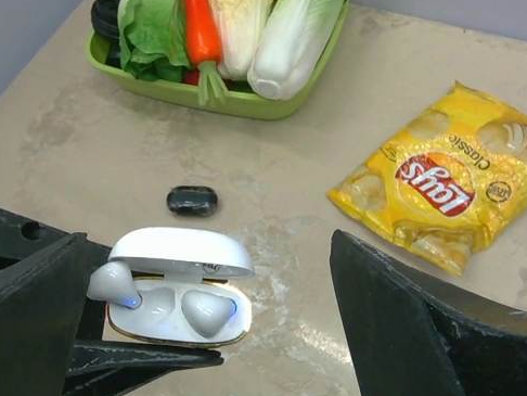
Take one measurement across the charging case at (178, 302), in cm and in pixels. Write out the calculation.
Physical size ≈ 4.2 cm
Edge pixels: (177, 343), (182, 228)
Size in pixels = √((182 - 177)² + (343 - 228)²) = 115 px
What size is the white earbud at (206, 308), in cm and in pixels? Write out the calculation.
Physical size ≈ 1.7 cm
Edge pixels: (189, 291), (223, 325)
Size in pixels = √((223 - 189)² + (325 - 291)²) = 48 px
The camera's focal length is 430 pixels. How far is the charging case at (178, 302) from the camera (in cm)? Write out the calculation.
Distance from the camera = focal length × physical size / size in pixels = 430 × 4.2 / 115 = 15.7 cm
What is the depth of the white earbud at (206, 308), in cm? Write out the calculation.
Distance from the camera = focal length × physical size / size in pixels = 430 × 1.7 / 48 = 15.2 cm
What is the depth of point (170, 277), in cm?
16.0
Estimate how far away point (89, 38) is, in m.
0.635
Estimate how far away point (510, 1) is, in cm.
55.5
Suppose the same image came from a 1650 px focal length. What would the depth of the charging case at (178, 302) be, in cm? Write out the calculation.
Distance from the camera = focal length × physical size / size in pixels = 1650 × 4.2 / 115 = 60.3 cm
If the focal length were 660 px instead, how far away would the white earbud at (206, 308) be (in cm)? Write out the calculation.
Distance from the camera = focal length × physical size / size in pixels = 660 × 1.7 / 48 = 23.4 cm
